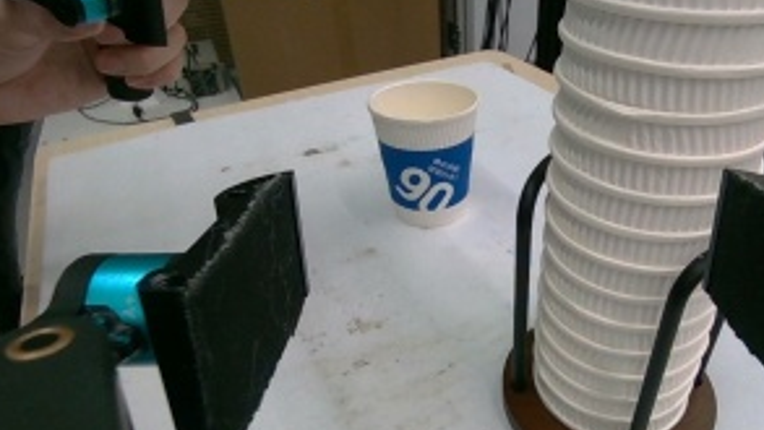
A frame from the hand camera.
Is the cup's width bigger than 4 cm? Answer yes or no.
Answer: yes
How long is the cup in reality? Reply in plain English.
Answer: Along its longest axis, the cup measures 10.8 cm.
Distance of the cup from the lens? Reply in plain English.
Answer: Relative to the camera, the cup sits at a depth of 39.7 cm.
